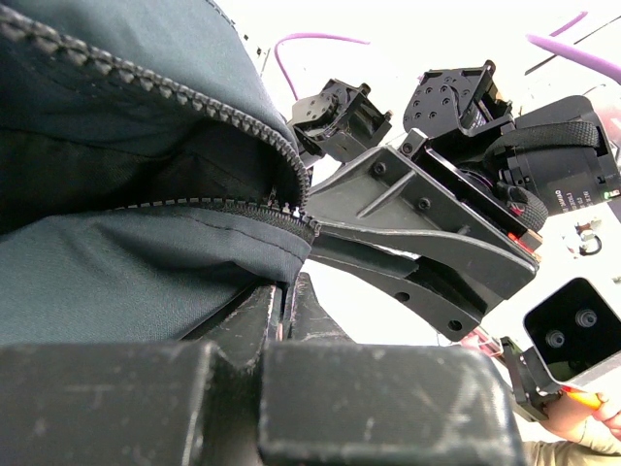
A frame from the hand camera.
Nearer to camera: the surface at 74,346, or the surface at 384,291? The surface at 74,346.
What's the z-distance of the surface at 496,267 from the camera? 17.8 centimetres.
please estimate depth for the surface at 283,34 65.1 centimetres.
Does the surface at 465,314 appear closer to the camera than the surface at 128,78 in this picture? No.
